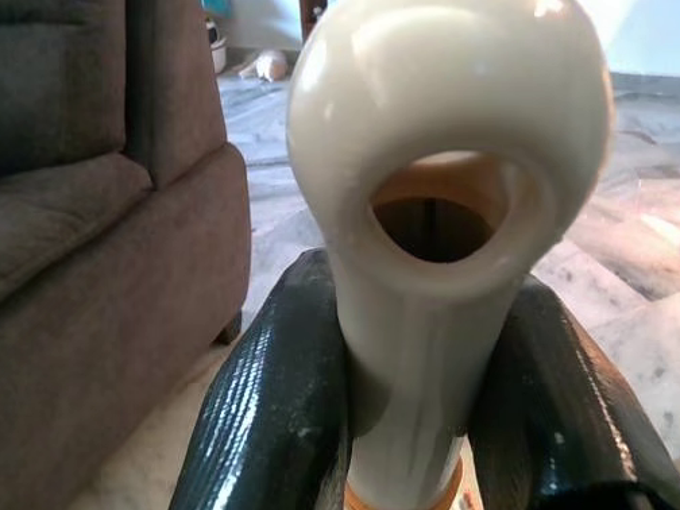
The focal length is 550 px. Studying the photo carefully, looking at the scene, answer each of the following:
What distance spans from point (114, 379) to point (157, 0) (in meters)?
0.575

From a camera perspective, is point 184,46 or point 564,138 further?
point 184,46

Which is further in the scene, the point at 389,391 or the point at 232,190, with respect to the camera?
the point at 232,190

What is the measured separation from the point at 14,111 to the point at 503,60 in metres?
0.886

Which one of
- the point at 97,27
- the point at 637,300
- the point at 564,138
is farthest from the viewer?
the point at 637,300

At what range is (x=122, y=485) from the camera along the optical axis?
1.013 metres

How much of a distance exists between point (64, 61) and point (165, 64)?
5.51 inches

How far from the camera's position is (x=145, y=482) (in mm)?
1012

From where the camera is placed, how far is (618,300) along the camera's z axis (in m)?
1.315

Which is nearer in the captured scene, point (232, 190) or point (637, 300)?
point (232, 190)

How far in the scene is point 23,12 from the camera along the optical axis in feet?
2.525

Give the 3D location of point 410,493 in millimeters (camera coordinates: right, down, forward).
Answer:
(12, 41, 96)

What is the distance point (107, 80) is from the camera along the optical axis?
799 millimetres

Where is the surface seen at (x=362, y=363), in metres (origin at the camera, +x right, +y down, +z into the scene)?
(0.003, 0.014, 0.071)

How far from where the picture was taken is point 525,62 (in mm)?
63

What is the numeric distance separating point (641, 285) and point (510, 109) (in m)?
1.490

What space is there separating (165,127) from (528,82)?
0.877 meters

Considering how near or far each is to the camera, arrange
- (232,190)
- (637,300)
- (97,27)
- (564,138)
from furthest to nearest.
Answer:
(637,300) > (232,190) > (97,27) > (564,138)

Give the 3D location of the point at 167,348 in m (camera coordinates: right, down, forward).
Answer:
(-0.296, 0.160, 0.969)

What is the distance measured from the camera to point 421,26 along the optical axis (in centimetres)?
6.4

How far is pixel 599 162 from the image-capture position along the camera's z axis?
0.073 meters

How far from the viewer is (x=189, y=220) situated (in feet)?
3.042

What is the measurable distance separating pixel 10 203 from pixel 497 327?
84.0 centimetres
